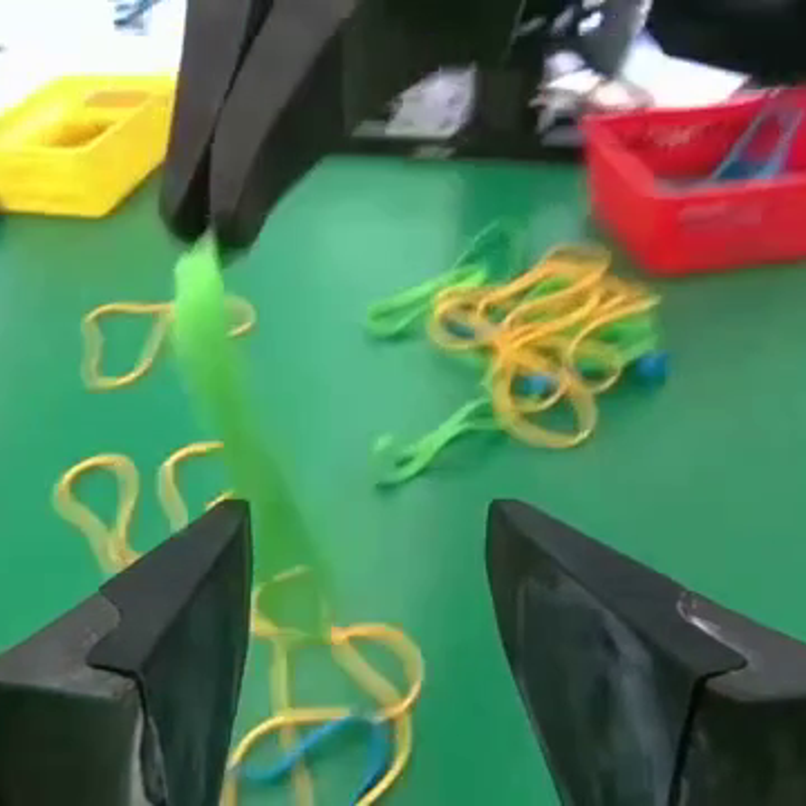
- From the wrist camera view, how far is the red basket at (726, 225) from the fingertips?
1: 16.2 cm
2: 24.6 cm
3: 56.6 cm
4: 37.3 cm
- 4
